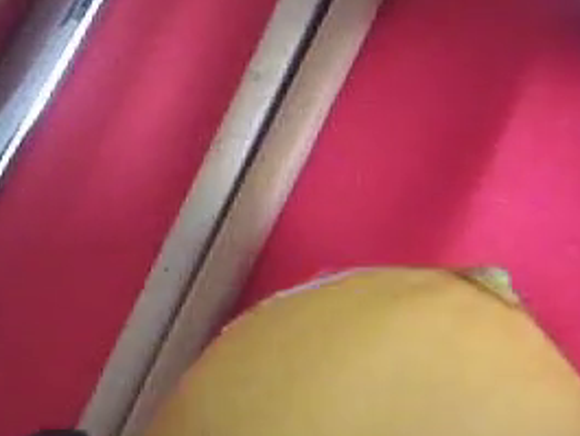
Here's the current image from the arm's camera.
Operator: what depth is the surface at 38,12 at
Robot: 0.175 metres
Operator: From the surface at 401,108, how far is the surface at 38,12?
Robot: 0.059 metres
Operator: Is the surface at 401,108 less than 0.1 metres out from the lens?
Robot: no
